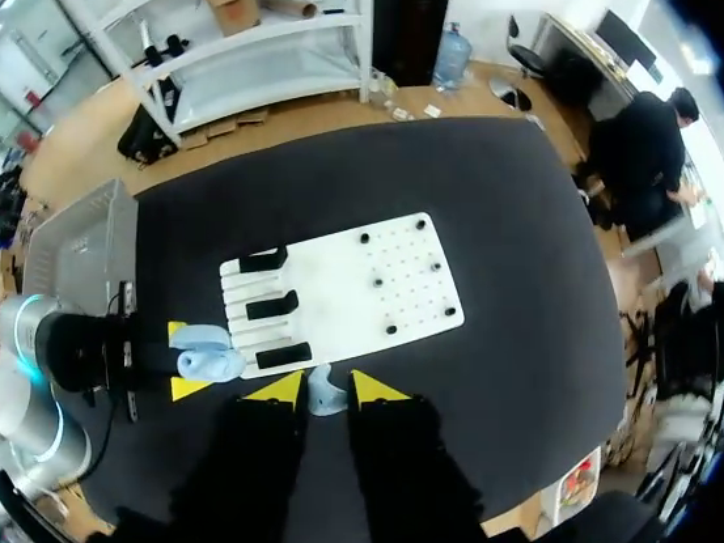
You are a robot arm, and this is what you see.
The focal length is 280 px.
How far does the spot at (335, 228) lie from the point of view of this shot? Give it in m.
0.370 metres
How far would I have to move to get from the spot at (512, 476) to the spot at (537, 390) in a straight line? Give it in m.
0.142 metres
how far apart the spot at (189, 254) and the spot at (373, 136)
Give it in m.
0.344 metres
